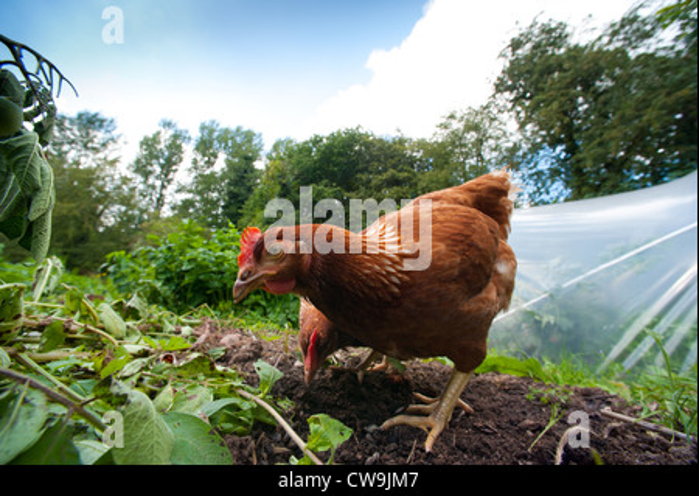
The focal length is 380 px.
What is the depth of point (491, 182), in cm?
65.6
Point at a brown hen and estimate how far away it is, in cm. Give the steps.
Pixel: (401, 280)
Opposite edges: (236, 280), (513, 283)
Size in the image = sqrt((513 - 236)**2 + (283 - 280)**2) = 277 px
True size ~ 33.0 cm
Depth = focal length * true size / size in the image = 380 * 33.0 / 277 = 45.3 cm
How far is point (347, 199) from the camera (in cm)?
47.8
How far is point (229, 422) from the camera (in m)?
0.35
